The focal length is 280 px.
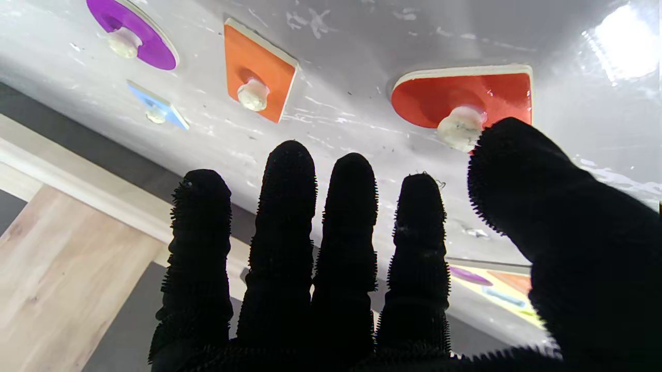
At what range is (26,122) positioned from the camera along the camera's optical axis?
44.6 centimetres

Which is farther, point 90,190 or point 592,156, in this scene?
point 90,190

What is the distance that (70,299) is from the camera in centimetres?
44.1

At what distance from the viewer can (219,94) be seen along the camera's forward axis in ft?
0.529

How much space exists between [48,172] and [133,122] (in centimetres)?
28.2

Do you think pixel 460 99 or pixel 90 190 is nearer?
pixel 460 99

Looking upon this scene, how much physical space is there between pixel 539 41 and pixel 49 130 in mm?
641

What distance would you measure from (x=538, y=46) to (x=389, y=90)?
45 mm

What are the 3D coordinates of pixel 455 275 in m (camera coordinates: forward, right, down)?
(0.299, 0.136, 0.091)

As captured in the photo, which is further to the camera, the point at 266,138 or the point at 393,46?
the point at 266,138

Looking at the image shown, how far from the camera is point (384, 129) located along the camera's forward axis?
0.126 meters

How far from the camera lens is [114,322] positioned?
1.522ft

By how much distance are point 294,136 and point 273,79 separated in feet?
0.172

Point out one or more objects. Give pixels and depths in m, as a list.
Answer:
- purple disc [131,33]: 0.133 m
- orange square [258,70]: 0.118 m

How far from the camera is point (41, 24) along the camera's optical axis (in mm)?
175

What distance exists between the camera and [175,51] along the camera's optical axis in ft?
0.451

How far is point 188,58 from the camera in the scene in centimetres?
13.9

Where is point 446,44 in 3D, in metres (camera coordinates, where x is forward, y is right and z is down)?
(0.077, 0.033, -0.040)
